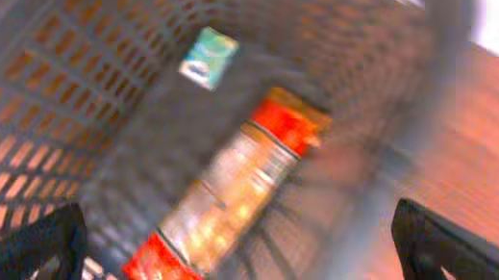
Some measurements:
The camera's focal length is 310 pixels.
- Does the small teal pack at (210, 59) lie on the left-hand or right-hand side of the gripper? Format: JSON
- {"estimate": "left"}
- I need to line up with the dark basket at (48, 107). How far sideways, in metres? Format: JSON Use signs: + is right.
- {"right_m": -0.183}
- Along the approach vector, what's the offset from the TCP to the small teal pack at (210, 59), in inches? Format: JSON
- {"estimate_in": 13.3}
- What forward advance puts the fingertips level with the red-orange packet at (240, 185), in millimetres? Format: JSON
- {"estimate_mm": 222}
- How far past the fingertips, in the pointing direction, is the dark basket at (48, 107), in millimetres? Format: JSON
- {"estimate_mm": 193}
